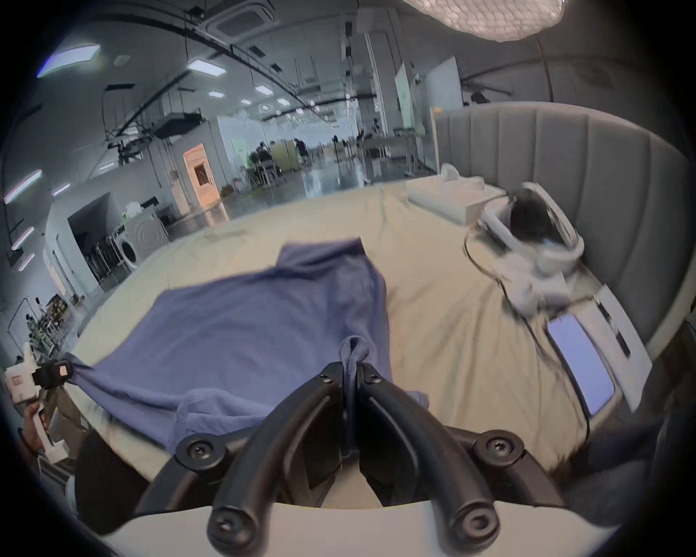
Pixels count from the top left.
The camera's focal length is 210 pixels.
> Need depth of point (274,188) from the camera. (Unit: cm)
473.1 centimeters
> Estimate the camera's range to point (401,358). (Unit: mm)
243 millimeters
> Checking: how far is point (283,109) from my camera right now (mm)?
5138 millimeters
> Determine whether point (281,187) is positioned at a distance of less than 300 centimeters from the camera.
no
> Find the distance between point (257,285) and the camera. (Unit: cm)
42.6 centimeters
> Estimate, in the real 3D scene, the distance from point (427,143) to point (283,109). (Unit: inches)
203.3 inches
